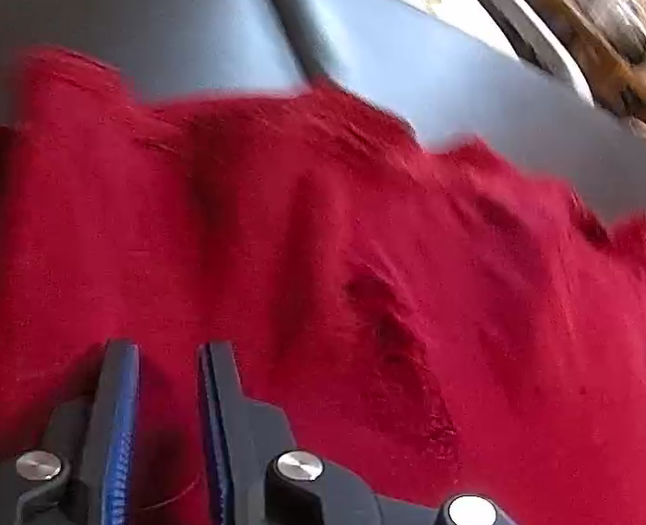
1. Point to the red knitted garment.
(318, 299)
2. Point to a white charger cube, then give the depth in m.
White charger cube not found.
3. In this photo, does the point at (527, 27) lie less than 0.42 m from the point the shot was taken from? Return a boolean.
False
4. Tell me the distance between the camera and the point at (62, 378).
0.119 m.
